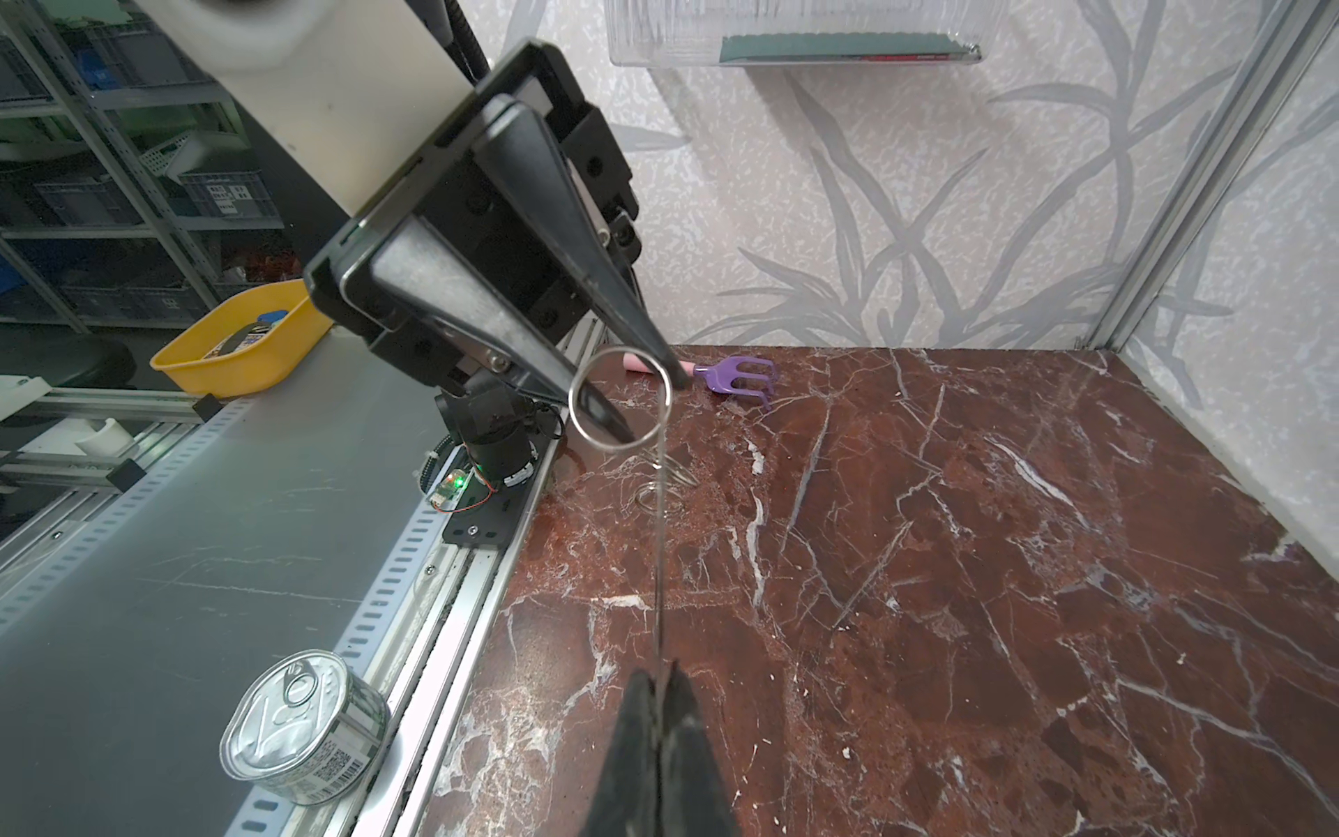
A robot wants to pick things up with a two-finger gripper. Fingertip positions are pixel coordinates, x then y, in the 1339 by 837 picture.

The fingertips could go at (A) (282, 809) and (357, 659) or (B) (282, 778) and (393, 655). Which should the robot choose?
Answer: A

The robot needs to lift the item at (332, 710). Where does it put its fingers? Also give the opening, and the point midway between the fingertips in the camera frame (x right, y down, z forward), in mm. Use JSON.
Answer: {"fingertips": [[254, 806], [365, 665]], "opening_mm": 90, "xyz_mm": [-239, 204, 334]}

